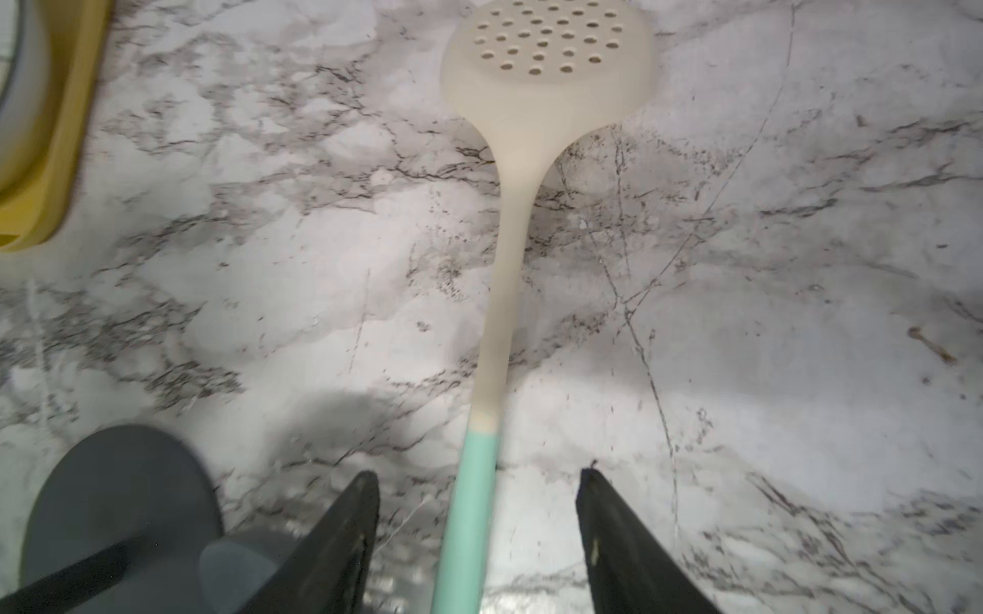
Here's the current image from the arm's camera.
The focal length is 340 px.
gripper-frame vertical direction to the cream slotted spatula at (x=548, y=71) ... Up.
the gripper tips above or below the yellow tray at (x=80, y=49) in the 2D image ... Below.
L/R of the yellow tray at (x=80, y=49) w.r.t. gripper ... Left.
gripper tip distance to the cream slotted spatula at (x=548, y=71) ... 15.7 cm.
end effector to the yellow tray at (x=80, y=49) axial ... 22.8 cm.
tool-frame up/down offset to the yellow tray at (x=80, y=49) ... Up by 12.7 cm.
